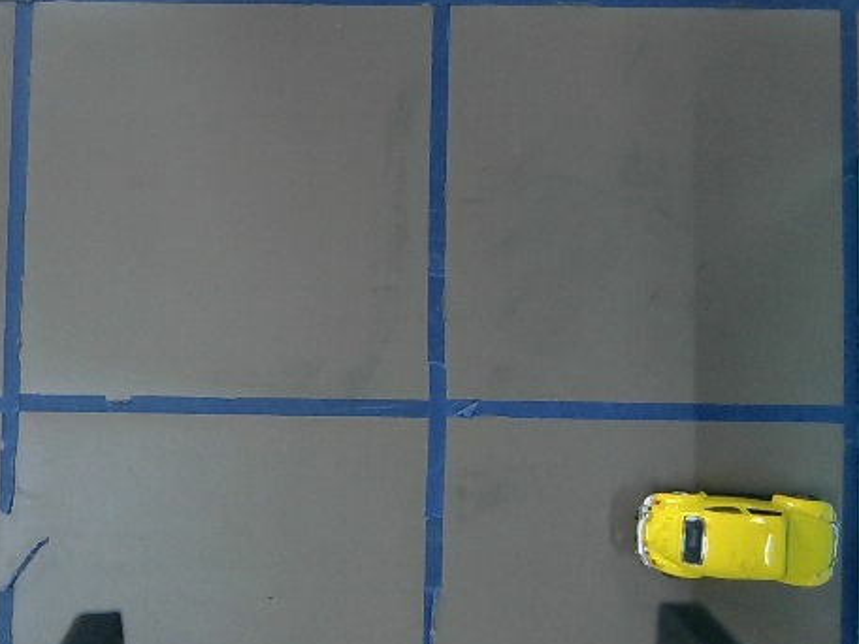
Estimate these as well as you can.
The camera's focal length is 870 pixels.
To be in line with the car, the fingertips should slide 7.4 inches right.
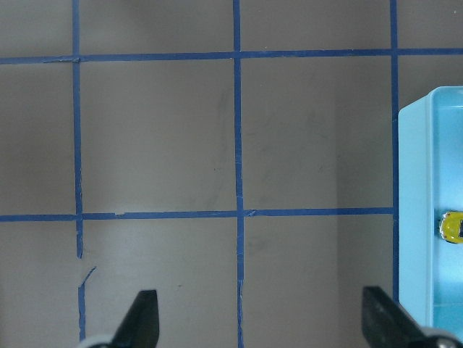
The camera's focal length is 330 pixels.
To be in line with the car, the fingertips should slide 12.0 inches right.
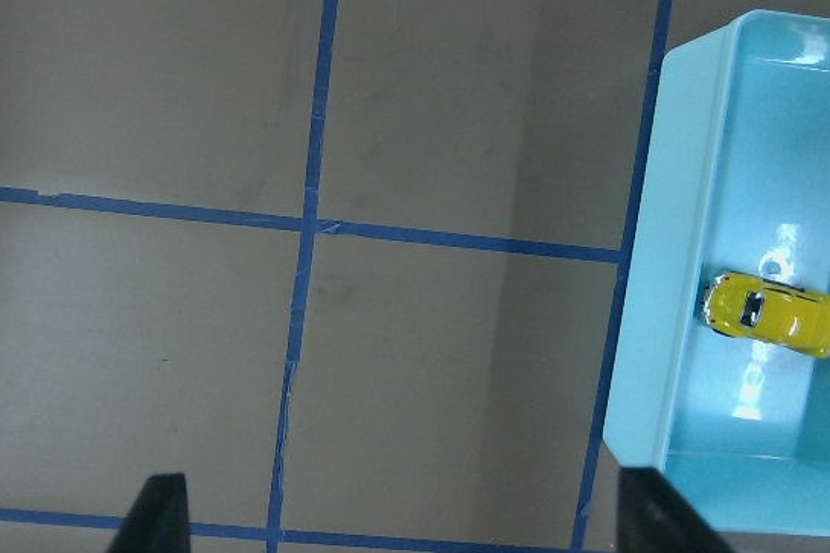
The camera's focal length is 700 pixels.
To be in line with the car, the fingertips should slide 10.7 inches right.
